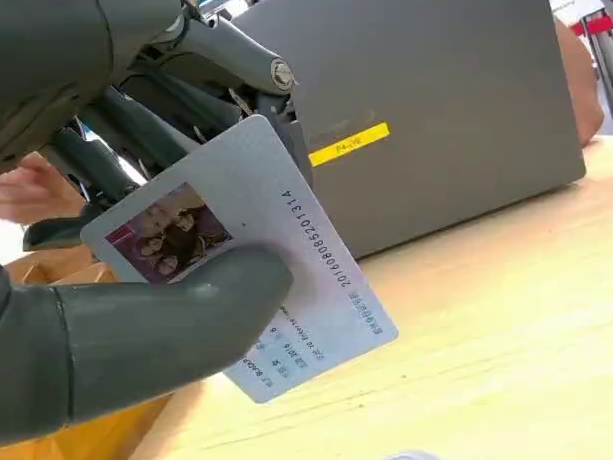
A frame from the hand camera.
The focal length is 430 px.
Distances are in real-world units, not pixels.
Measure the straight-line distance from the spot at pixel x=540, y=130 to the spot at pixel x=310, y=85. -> The distance from the spot at pixel x=540, y=130 to the spot at pixel x=310, y=85 is 7.3 inches.
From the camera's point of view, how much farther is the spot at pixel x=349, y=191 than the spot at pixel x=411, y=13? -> The additional distance from the camera to the spot at pixel x=349, y=191, beyond the spot at pixel x=411, y=13, is 2.1 inches.
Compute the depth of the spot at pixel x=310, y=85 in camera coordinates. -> The distance between the lens and the spot at pixel x=310, y=85 is 14.2 inches.
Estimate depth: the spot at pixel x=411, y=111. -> From the lens, the spot at pixel x=411, y=111 is about 14.1 inches away.
